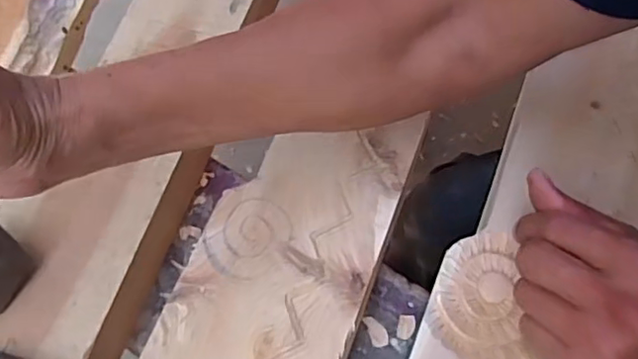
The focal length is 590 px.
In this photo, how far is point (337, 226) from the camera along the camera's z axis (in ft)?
1.348

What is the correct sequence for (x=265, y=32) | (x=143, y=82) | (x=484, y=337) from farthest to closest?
(x=484, y=337), (x=265, y=32), (x=143, y=82)

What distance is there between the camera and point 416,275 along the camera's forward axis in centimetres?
54.8

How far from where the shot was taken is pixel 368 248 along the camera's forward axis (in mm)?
401

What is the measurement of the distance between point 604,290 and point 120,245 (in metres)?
0.296

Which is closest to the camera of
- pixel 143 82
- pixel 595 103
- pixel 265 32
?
pixel 143 82

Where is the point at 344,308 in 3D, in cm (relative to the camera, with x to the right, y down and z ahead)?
(1.7, 8.0, 38.8)

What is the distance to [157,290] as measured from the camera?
0.452 m

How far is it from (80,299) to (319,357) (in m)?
0.157

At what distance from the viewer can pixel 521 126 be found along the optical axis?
1.405 ft

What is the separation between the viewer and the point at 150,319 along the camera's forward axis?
44.4 cm

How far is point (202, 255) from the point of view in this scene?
410mm

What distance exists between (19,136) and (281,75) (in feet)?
0.426

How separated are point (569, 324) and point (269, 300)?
0.589ft

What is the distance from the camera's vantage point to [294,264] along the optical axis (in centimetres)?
40.2

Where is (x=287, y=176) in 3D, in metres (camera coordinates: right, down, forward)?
(-0.023, -0.003, 0.435)

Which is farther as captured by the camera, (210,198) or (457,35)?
(210,198)

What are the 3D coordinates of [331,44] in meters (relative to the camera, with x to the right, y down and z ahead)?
(0.007, -0.075, 0.322)

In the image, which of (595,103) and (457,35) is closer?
(457,35)

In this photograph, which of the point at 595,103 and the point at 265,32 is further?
the point at 595,103

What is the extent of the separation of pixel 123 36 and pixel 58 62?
2.96 inches

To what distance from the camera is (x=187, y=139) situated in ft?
1.040

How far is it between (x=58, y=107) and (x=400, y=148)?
238 millimetres
